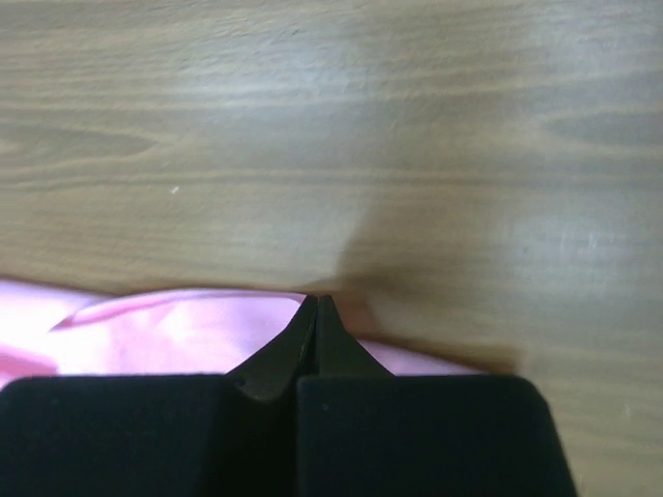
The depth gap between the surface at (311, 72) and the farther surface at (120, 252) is 5.5 centimeters.
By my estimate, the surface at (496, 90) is 12.4 centimeters from the camera.
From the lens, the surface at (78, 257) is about 20.1 centimeters away.
